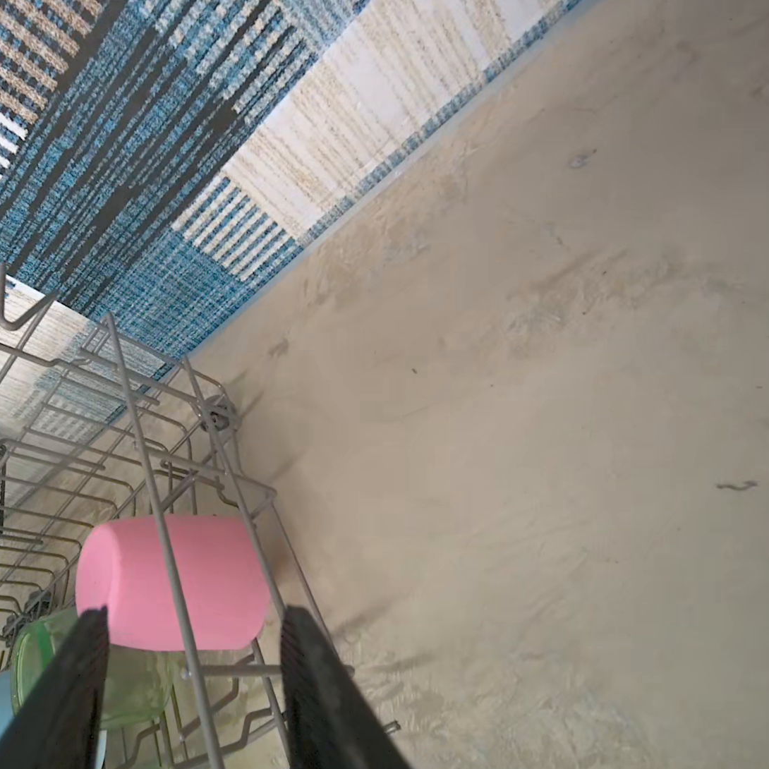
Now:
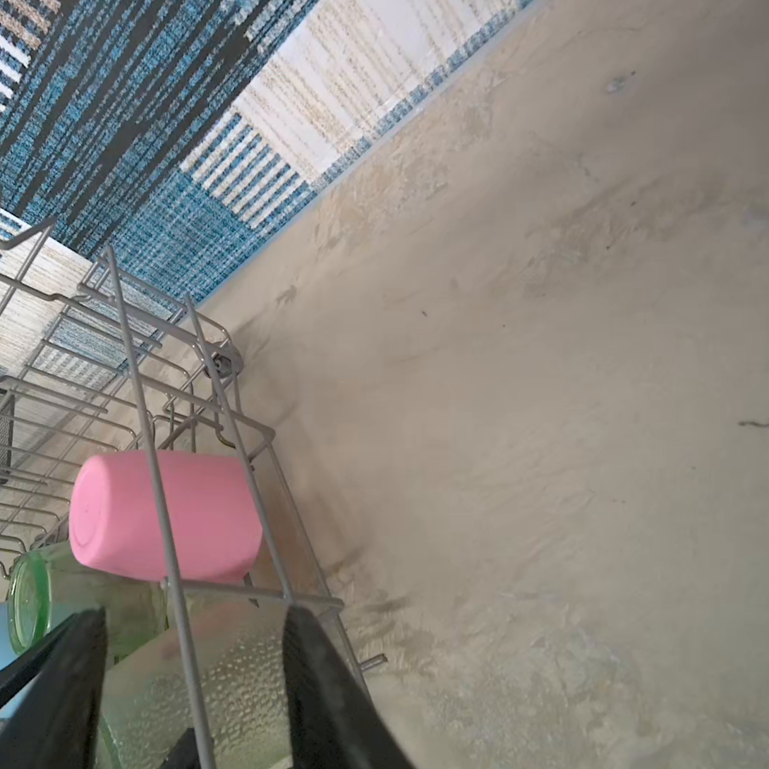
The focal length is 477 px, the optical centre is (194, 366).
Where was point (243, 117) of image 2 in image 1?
[231, 180]
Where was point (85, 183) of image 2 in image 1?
[79, 244]
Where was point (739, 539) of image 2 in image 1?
[727, 600]
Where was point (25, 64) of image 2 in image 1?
[21, 137]
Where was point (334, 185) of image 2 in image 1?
[320, 241]
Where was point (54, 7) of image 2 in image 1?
[51, 86]
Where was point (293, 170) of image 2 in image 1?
[280, 227]
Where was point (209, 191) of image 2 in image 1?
[199, 248]
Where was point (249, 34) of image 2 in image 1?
[236, 107]
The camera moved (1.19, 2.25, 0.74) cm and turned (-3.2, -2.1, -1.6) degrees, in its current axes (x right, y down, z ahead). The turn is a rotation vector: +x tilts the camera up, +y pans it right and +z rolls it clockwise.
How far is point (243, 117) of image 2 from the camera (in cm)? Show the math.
In image 1: (231, 180)
Lens distortion: small, but non-square pixels can throw off triangulation
Depth ~ 41.7 cm
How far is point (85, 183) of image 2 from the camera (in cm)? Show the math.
In image 1: (79, 244)
Lens distortion: small, but non-square pixels can throw off triangulation
Depth ~ 45.4 cm
